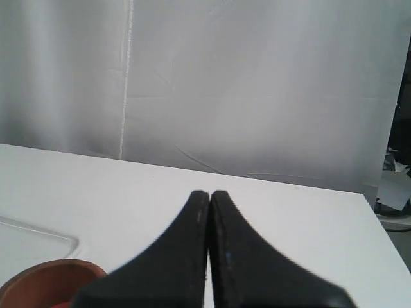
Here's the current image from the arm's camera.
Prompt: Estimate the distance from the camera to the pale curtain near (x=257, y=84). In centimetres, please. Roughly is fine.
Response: Close to 78 cm.

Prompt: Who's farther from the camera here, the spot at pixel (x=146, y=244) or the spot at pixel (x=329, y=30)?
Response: The spot at pixel (x=329, y=30), it's more distant.

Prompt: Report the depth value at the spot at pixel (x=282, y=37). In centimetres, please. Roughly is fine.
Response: About 74 cm.

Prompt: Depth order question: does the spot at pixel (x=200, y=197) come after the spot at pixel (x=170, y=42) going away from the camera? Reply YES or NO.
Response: NO

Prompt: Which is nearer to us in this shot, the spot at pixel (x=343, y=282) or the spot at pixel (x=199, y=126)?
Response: That's the spot at pixel (x=343, y=282).

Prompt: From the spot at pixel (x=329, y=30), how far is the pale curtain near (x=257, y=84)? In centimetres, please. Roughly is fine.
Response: Just about 20 cm.

